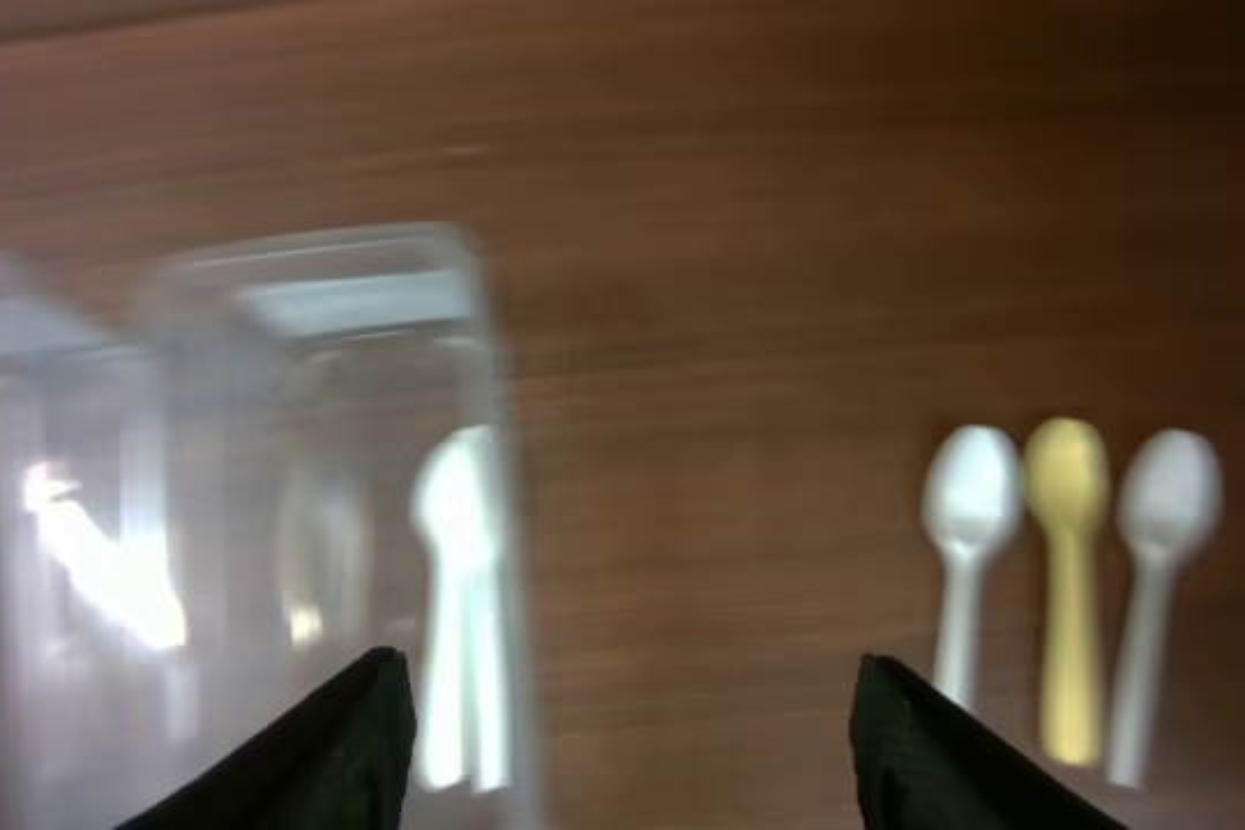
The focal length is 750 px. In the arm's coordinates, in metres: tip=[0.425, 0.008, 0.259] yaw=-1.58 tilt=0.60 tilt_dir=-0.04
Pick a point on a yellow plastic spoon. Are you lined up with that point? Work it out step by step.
Yellow plastic spoon: at (1064, 450)
Going straight down, the gripper lands at: (621, 580)
Gap right in the image ~ 0.213 m
Gap up in the image ~ 0.063 m
Image right, in the arm's axes = (cos(yaw), sin(yaw)) = (cos(-1.58), sin(-1.58)) = (-0.009, -1.000)
Image up, in the arm's axes = (-sin(yaw), cos(yaw)) = (1.000, -0.009)
Move = gap right * image right + gap up * image up = 0.213 * (-0.009, -1.000) + 0.063 * (1.000, -0.009) = (0.061, -0.214) m
New position = tip + move = (0.425, 0.008) + (0.061, -0.214) = (0.486, -0.206) m
Length of the move = sqrt(0.061**2 + (-0.214)**2) = 0.223 m
Lined up (within 0.02 m)? 0.223 >= 0.02, so no
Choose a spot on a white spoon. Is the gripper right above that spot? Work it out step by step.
White spoon: at (971, 492)
Going straight down, the gripper lands at: (621, 580)
Gap right in the image ~ 0.167 m
Gap up in the image ~ 0.043 m
Image right, in the arm's axes = (cos(yaw), sin(yaw)) = (cos(-1.58), sin(-1.58)) = (-0.009, -1.000)
Image up, in the arm's axes = (-sin(yaw), cos(yaw)) = (1.000, -0.009)
Move = gap right * image right + gap up * image up = 0.167 * (-0.009, -1.000) + 0.043 * (1.000, -0.009) = (0.041, -0.167) m
New position = tip + move = (0.425, 0.008) + (0.041, -0.167) = (0.466, -0.159) m
Length of the move = sqrt(0.041**2 + (-0.167)**2) = 0.172 m
Lined up (within 0.02 m)? 0.172 >= 0.02, so no
